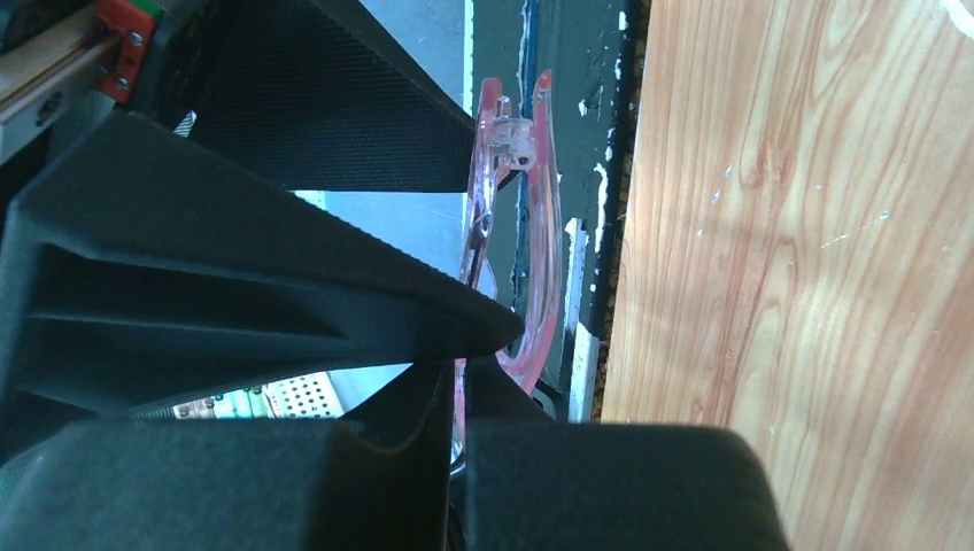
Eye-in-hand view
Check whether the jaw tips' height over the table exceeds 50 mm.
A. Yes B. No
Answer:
A
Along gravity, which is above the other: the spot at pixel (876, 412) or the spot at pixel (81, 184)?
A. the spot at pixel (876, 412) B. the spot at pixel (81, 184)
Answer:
B
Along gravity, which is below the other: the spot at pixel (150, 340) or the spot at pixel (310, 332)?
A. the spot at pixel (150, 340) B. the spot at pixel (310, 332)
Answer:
B
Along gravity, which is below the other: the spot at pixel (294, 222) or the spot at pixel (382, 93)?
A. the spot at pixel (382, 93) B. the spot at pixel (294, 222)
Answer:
A
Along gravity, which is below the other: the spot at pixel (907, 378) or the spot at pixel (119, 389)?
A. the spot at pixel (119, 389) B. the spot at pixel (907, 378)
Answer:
B
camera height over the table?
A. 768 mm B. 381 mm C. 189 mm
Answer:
C
